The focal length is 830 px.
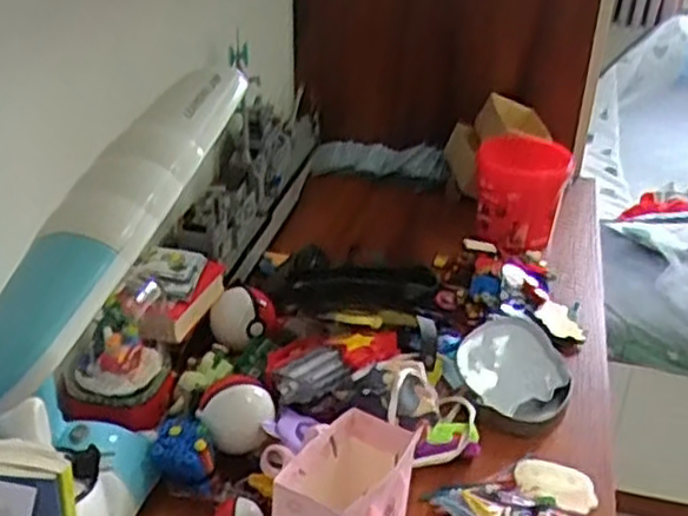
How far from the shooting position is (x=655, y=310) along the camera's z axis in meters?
1.697

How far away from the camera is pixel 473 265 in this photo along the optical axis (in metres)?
1.125

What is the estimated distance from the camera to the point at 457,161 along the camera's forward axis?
1478 mm

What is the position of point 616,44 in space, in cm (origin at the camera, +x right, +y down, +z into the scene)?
(75.9, -59.6, 235.5)

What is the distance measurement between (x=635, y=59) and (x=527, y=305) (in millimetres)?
1513

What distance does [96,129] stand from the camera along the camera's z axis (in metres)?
1.081

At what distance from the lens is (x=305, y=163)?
4.602 ft

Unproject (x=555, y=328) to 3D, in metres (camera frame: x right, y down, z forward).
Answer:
(0.256, 0.085, 1.022)

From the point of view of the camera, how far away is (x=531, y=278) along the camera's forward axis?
43.12 inches

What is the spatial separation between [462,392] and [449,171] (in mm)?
695

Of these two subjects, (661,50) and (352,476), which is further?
(661,50)

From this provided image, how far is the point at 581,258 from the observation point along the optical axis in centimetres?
119.6

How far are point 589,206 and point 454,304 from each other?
394 millimetres

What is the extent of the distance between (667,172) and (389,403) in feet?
5.449

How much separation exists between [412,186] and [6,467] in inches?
41.66

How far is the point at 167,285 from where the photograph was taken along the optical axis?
913 mm

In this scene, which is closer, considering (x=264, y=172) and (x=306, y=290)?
(x=306, y=290)

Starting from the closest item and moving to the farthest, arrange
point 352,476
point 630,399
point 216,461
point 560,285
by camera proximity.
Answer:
point 352,476
point 216,461
point 560,285
point 630,399

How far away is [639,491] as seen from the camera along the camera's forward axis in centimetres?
178.7

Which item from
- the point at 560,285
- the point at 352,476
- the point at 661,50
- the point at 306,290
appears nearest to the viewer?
the point at 352,476

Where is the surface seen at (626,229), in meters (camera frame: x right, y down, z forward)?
(0.588, -0.060, 1.765)

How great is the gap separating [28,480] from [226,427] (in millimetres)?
345
